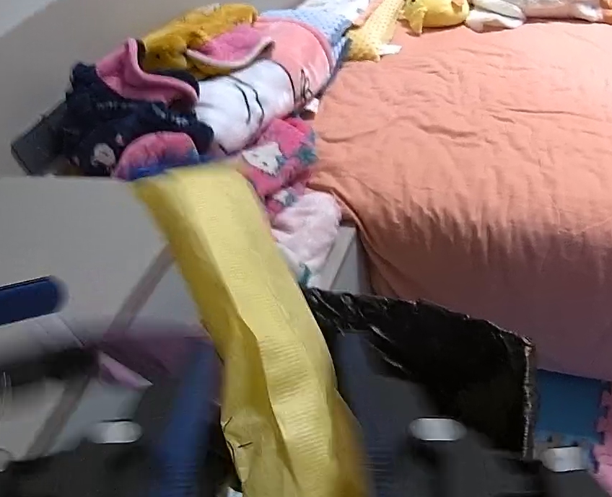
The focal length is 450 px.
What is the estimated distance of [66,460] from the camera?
6.7 centimetres

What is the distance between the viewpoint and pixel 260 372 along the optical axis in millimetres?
100

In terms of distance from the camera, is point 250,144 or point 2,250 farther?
point 250,144

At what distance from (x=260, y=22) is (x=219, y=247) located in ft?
3.197

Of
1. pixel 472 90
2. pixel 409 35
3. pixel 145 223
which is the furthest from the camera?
pixel 409 35

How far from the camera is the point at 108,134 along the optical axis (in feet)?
2.096

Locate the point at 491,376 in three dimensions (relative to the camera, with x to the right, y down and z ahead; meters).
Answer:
(0.154, 0.106, 0.335)

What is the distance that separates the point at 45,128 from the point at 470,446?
0.852m

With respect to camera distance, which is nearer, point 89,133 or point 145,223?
point 145,223

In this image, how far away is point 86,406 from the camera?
1.032ft

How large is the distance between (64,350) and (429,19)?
4.369 ft

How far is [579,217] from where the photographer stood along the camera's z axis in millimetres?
632

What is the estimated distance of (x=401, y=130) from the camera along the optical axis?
2.866 ft

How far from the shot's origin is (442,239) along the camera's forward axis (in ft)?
2.415

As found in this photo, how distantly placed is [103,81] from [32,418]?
0.553m

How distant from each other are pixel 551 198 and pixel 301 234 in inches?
17.06

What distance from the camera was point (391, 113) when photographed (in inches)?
36.57

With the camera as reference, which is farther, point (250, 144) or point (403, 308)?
point (250, 144)

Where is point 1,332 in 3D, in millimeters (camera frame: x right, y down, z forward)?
(-303, 87, 363)

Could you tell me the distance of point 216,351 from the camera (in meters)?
0.111

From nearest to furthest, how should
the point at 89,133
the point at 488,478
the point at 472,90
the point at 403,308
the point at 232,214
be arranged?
the point at 488,478 → the point at 232,214 → the point at 403,308 → the point at 89,133 → the point at 472,90

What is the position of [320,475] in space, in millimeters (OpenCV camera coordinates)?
(4, 53, 93)

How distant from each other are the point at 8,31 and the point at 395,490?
34.00 inches
